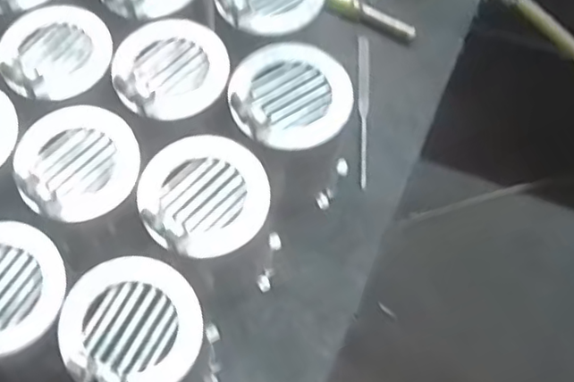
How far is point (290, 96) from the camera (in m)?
0.443
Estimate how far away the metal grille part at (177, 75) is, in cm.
47.4
